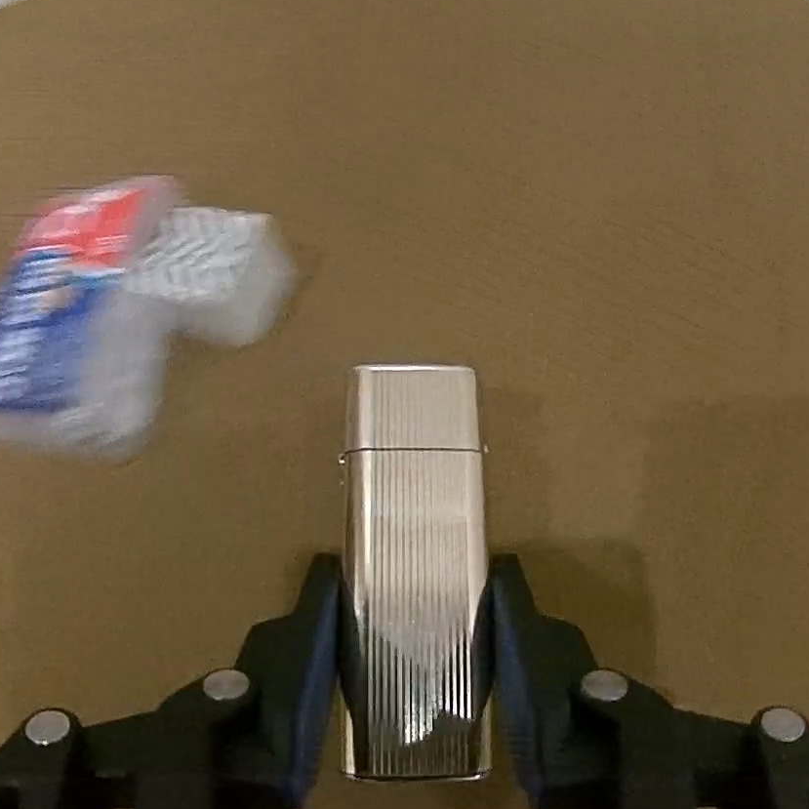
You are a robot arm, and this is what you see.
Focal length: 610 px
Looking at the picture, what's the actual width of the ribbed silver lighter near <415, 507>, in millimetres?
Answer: 28 millimetres
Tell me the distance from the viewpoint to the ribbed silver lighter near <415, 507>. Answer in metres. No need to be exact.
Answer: 0.12 metres
